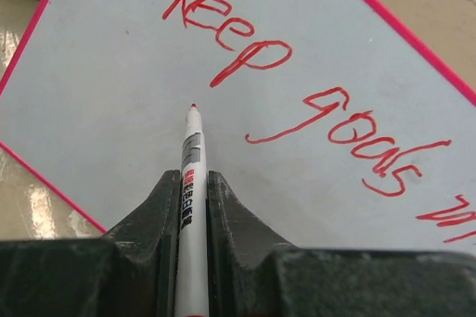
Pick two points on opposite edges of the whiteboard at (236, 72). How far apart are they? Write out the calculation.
Physical span ~ 33.1 cm
Edge pixels: (14, 57), (469, 89)
Apparent span = sqrt((469 - 14)**2 + (89 - 57)**2) = 456 px
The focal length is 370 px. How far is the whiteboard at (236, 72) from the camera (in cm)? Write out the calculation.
Depth = focal length * physical span / apparent span = 370 * 33.1 / 456 = 26.9 cm
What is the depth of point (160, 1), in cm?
25.5
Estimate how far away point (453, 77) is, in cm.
22.0
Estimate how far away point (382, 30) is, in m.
0.22
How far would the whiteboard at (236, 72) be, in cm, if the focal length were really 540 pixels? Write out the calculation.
Depth = focal length * physical span / apparent span = 540 * 33.1 / 456 = 39.2 cm
